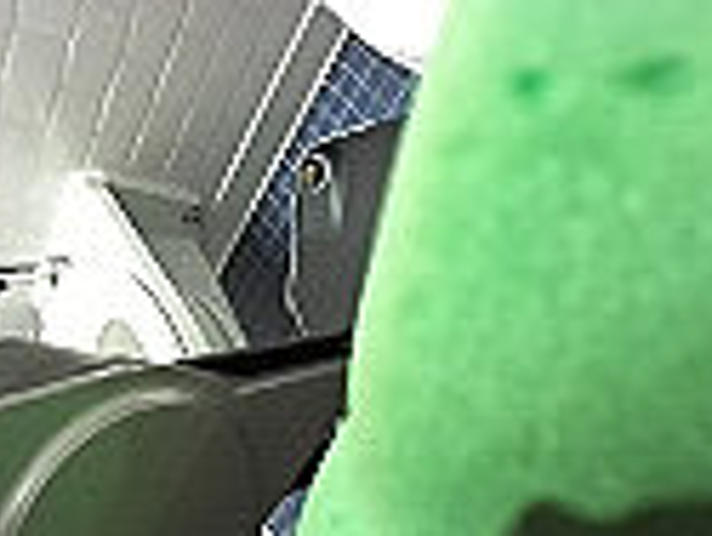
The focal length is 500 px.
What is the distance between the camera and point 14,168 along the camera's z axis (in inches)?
36.34

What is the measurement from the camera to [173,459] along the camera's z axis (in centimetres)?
20.1

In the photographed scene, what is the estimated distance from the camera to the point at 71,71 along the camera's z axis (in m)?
0.863

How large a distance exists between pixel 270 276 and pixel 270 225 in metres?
0.129

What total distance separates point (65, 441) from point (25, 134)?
0.905 m

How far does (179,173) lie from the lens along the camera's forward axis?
1126 millimetres

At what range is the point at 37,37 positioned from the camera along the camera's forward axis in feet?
2.634

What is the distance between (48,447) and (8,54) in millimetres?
854

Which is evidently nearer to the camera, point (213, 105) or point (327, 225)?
point (327, 225)

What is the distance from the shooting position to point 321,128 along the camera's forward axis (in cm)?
115.8

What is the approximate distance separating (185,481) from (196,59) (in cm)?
93.1

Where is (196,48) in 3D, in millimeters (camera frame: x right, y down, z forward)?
(-296, -410, 950)

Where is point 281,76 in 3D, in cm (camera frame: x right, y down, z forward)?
(-15.9, -41.4, 109.2)

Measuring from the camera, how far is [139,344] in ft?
3.104

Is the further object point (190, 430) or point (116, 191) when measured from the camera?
point (116, 191)

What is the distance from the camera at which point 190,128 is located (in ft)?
3.482

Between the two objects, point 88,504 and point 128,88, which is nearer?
point 88,504
